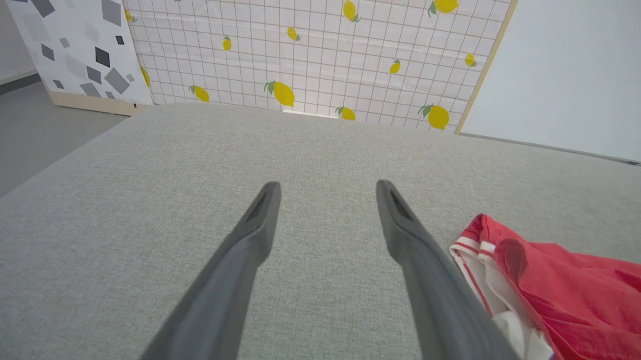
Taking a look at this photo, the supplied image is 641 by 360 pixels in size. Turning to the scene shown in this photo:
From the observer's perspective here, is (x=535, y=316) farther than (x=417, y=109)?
No

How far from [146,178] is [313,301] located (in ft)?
0.74

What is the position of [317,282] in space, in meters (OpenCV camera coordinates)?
(-0.002, 0.087, 0.189)

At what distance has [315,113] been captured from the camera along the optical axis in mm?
946

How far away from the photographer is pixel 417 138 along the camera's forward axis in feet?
1.31

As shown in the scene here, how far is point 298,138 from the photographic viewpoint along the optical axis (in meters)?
0.35

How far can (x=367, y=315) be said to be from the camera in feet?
0.57

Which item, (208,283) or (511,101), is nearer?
(208,283)

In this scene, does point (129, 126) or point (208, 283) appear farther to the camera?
point (129, 126)

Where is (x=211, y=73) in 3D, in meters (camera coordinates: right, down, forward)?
(-0.404, -0.365, 0.895)

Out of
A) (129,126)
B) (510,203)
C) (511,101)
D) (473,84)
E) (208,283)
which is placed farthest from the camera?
(511,101)

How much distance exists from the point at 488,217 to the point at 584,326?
3.69 inches

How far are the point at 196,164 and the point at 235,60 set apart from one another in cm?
70.6

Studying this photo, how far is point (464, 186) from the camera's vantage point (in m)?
0.29

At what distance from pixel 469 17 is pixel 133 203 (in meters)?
0.93

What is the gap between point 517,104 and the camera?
0.98 metres

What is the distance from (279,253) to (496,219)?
0.746 feet

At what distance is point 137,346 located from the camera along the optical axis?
149mm

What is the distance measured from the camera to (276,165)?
0.30 metres

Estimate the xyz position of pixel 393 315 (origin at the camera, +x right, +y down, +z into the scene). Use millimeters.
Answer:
(53, 105, 173)

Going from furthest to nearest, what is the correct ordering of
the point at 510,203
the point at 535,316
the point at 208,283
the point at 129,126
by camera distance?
1. the point at 129,126
2. the point at 510,203
3. the point at 535,316
4. the point at 208,283

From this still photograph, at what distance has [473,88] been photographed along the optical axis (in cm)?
82.6

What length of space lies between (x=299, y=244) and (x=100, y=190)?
22.0 centimetres
